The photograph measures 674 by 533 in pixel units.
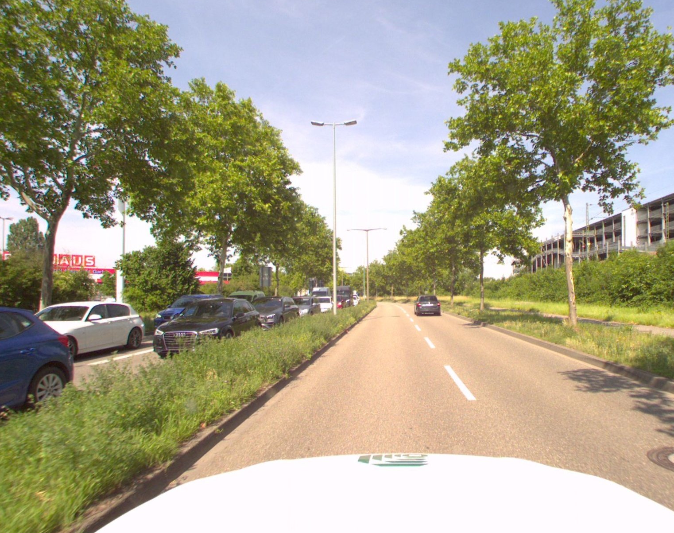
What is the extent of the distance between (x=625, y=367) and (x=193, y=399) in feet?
23.7

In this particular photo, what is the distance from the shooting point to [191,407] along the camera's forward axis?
15.7 ft

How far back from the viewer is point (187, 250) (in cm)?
3418

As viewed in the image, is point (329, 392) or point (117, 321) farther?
point (117, 321)

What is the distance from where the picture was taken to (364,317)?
28.4 metres

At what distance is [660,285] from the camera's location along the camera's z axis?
25.5 m

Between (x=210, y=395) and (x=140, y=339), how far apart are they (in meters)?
9.49

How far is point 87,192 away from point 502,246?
24.8 meters

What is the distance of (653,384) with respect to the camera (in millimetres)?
6174

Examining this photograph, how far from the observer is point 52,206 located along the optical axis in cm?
1536

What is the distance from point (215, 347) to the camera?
6899 millimetres

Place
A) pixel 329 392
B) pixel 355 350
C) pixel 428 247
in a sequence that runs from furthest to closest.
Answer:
pixel 428 247, pixel 355 350, pixel 329 392

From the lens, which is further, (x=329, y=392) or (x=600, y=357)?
(x=600, y=357)

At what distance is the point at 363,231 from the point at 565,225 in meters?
43.1

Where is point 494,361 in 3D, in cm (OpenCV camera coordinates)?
(357, 211, 919)

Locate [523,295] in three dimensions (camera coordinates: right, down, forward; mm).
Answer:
(24200, 3722, 52721)

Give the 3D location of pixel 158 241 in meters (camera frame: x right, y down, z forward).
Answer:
(-11.69, -1.58, 30.50)

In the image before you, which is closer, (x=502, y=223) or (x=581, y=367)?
(x=581, y=367)

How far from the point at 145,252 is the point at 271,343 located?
112 ft

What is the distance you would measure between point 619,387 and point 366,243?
50.7m

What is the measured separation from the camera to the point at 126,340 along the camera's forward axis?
13.0m

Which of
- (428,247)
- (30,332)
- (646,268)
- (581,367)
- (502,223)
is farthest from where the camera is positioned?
(428,247)

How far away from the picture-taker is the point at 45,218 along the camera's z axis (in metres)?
16.0
